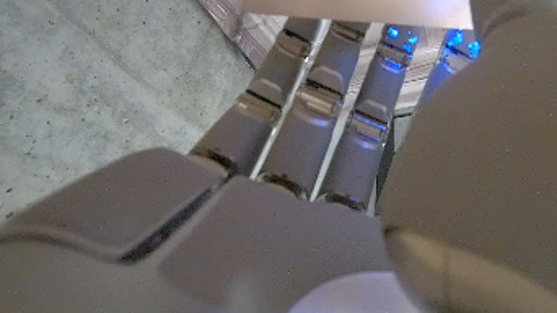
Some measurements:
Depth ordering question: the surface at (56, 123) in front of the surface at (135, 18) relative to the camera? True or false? True.
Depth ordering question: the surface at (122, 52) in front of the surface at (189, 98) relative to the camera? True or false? True.
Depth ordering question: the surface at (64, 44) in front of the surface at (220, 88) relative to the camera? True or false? True.
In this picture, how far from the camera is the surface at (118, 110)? The depth is 67.8cm.
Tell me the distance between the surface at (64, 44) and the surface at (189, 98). Around 22.6cm.
